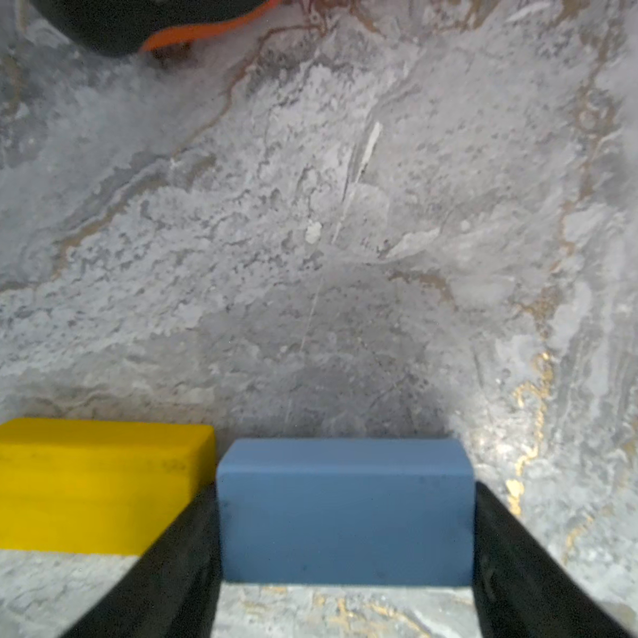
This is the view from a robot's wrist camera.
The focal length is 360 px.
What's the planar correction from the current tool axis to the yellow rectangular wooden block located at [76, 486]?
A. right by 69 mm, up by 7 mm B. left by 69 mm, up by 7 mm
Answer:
B.
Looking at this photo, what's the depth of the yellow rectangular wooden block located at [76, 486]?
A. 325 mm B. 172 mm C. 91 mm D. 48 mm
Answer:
C.
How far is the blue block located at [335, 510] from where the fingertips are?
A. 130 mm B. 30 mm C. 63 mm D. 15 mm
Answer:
D.
